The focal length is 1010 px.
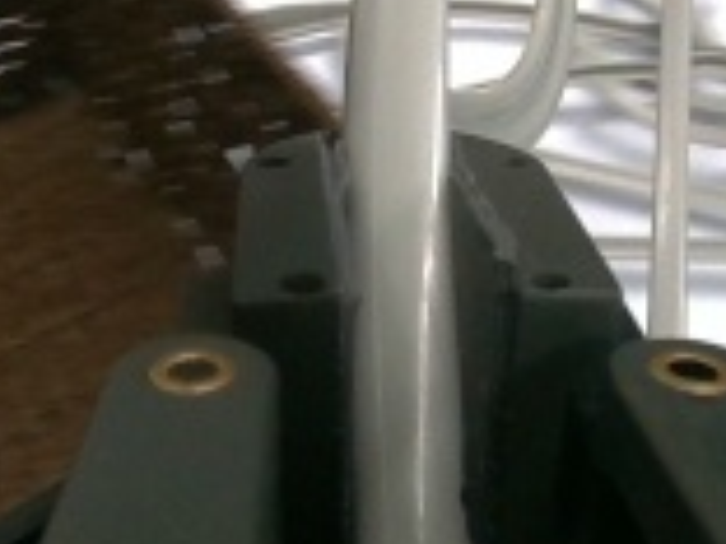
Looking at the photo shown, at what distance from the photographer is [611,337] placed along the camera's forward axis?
8.8 centimetres

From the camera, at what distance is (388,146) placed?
10.8cm

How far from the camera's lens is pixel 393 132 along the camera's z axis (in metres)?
0.11

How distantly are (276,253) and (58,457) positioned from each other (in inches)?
9.52

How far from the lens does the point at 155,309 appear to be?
348mm

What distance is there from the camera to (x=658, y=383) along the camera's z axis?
0.260ft

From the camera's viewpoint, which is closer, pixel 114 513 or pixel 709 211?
pixel 114 513

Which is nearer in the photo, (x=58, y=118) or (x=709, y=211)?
(x=58, y=118)

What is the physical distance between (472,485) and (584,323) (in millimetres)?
19

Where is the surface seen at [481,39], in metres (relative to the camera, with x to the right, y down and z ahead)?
(0.053, -0.104, 0.459)

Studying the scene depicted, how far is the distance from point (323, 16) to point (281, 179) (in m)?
0.34

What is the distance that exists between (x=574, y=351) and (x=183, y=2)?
23.6 cm

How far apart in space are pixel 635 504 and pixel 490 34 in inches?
16.06

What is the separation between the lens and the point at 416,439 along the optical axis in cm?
9.3

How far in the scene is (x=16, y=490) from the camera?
0.30 metres

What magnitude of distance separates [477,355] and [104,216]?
0.960 ft

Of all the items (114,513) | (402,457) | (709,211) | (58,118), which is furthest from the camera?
(709,211)

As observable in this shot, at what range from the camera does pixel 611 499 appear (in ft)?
0.27

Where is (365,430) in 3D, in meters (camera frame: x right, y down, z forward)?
(0.000, 0.015, 0.094)

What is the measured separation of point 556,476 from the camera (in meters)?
0.09

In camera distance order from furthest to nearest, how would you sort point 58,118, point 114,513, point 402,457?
point 58,118 → point 402,457 → point 114,513

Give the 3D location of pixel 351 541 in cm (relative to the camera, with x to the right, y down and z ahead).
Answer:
(-0.1, 2.5, 9.2)
